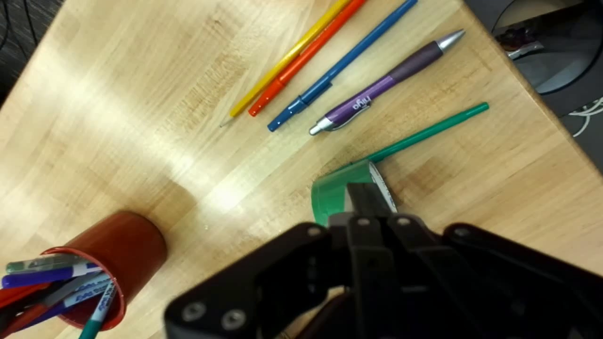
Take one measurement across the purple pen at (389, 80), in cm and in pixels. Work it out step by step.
Real size: about 13.6 cm
Edge pixels: (312, 135), (463, 30)
Size in the image = sqrt((463 - 312)^2 + (135 - 30)^2) = 184 px
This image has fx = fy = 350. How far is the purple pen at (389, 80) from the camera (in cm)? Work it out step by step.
Distance = focal length * real size / size in the image = 350 * 13.6 / 184 = 25.9 cm
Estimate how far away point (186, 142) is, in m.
0.330
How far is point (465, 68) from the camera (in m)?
0.264
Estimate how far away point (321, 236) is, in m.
0.115
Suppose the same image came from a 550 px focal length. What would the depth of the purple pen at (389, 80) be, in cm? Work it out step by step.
Distance = focal length * real size / size in the image = 550 * 13.6 / 184 = 40.7 cm
